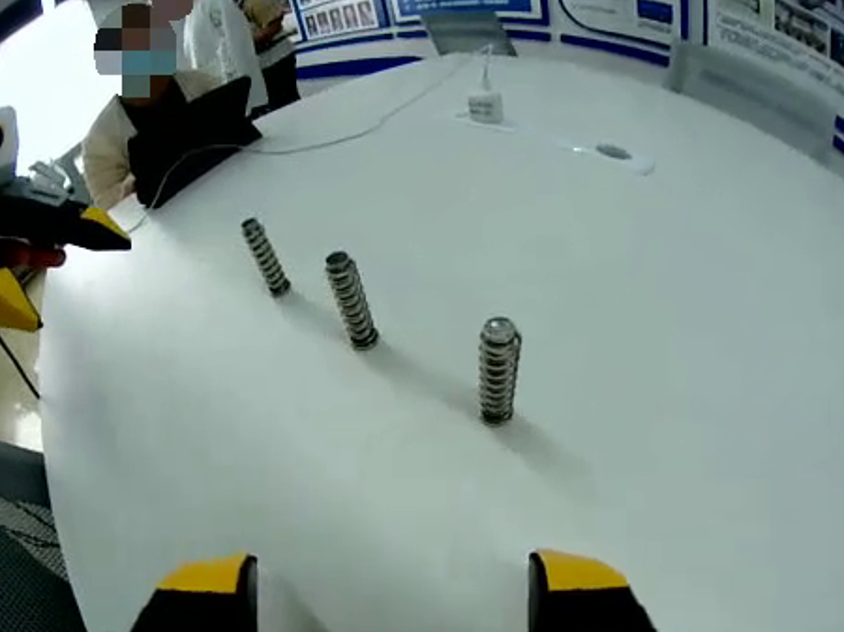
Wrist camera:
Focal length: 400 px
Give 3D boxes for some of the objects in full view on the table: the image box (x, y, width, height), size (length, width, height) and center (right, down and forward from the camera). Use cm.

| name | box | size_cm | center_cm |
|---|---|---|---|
| metal spring | [478, 317, 43, 109] | [1.4, 1.2, 5.7] | [3.1, 2.5, 15.7] |

